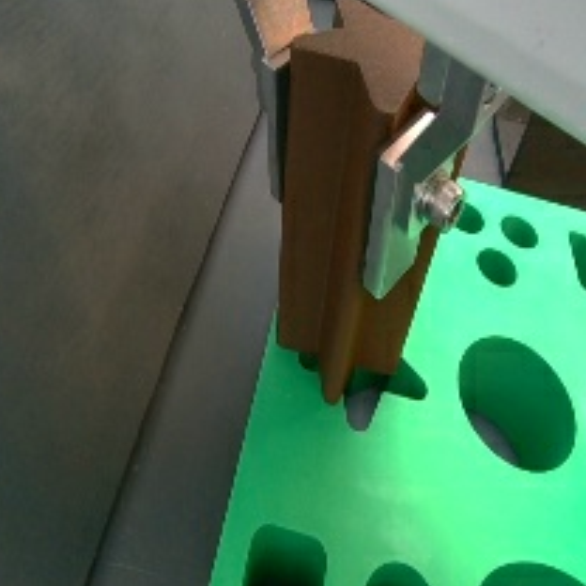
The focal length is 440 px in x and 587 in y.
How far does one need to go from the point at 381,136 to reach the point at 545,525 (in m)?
0.129

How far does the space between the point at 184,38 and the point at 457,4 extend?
0.282m

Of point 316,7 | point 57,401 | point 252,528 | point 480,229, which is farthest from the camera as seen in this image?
point 316,7

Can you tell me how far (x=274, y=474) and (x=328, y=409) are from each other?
3.1cm

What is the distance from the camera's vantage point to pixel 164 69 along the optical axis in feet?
0.949

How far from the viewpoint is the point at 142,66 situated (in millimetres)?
273

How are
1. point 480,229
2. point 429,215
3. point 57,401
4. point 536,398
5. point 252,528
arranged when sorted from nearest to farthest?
point 429,215 < point 252,528 < point 57,401 < point 536,398 < point 480,229

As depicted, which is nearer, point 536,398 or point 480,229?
point 536,398

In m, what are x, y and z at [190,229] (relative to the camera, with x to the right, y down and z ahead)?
(-0.063, -0.029, 0.274)

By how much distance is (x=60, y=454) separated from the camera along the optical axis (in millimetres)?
184

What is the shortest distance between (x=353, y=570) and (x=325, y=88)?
0.385ft

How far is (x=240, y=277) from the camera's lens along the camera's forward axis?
28.3 centimetres

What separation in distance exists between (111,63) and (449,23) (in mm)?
233

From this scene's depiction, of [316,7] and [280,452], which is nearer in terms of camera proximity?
[280,452]

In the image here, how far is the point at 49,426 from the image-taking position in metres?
0.183

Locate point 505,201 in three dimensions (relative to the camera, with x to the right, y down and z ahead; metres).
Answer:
(0.129, -0.042, 0.263)

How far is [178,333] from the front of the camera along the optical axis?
257mm

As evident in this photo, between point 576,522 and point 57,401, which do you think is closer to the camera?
point 576,522

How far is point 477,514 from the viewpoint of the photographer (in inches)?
6.35

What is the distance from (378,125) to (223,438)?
15.4 centimetres

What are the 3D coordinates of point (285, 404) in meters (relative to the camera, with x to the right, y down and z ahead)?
(-0.003, 0.034, 0.181)

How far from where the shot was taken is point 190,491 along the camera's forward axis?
209 millimetres

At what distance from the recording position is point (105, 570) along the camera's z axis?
0.621 ft
